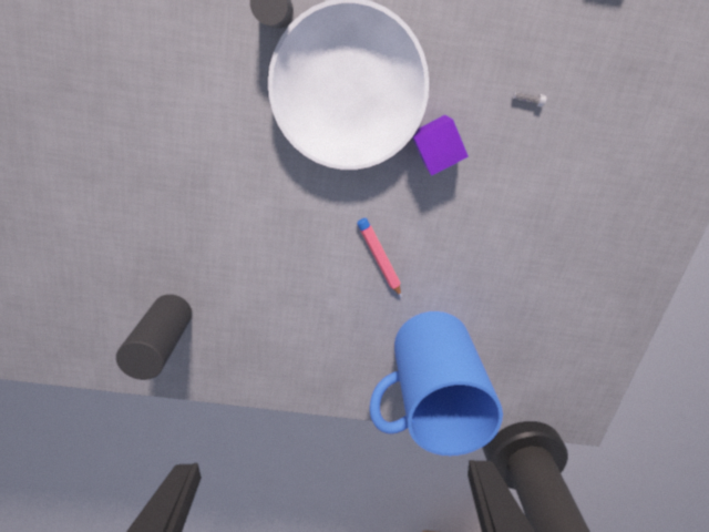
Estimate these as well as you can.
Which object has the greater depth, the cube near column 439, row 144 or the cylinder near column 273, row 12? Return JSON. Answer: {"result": "cube"}
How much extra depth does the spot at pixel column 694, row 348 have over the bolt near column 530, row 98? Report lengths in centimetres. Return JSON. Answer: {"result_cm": 104}
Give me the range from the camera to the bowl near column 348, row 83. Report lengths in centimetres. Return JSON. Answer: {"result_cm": 39}
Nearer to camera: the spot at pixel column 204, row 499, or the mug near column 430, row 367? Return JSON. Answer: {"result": "mug near column 430, row 367"}
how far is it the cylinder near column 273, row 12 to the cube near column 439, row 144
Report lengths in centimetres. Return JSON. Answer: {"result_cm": 16}
